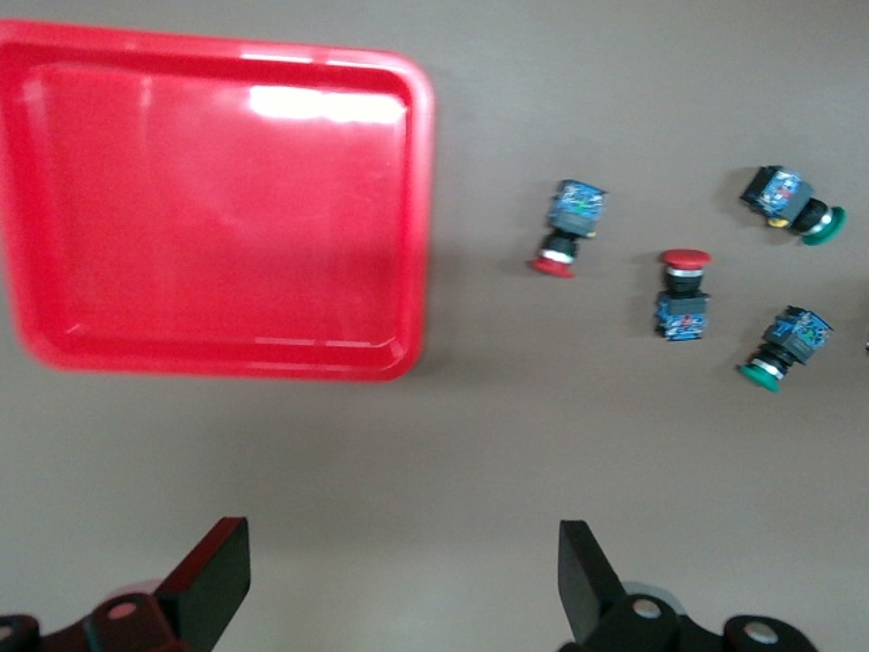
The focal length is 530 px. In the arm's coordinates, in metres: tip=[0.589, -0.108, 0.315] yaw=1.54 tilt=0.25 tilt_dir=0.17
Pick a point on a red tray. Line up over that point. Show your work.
Red tray: pixel (215, 197)
Spot straight below the gripper: (407, 293)
Offset right in the image ≈ -0.158 m
Offset up in the image ≈ 0.079 m
Image right, in the arm's axes = (cos(yaw), sin(yaw)) = (cos(1.54), sin(1.54)) = (0.031, 1.000)
Image up, in the arm's axes = (-sin(yaw), cos(yaw)) = (-1.000, 0.031)
Move = offset right × image right + offset up × image up = -0.158 × (0.031, 1.000) + 0.079 × (-1.000, 0.031) = (-0.084, -0.156) m
New position = tip + move = (0.589, -0.108) + (-0.084, -0.156) = (0.505, -0.264) m
Distance to move = √((-0.084)² + (-0.156)²) = 0.177 m
Lined up before moving (within 0.02 m)? 0.177 ≥ 0.02, so no
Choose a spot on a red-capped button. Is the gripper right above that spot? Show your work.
Red-capped button: pixel (680, 258)
Spot straight below the gripper: (407, 293)
Offset right in the image ≈ 0.235 m
Offset up in the image ≈ 0.021 m
Image right, in the arm's axes = (cos(yaw), sin(yaw)) = (cos(1.54), sin(1.54)) = (0.031, 1.000)
Image up, in the arm's axes = (-sin(yaw), cos(yaw)) = (-1.000, 0.031)
Move = offset right × image right + offset up × image up = 0.235 × (0.031, 1.000) + 0.021 × (-1.000, 0.031) = (-0.014, 0.236) m
New position = tip + move = (0.589, -0.108) + (-0.014, 0.236) = (0.575, 0.128) m
Distance to move = √((-0.014)² + 0.236²) = 0.236 m
Lined up (within 0.02 m)? 0.236 ≥ 0.02, so no
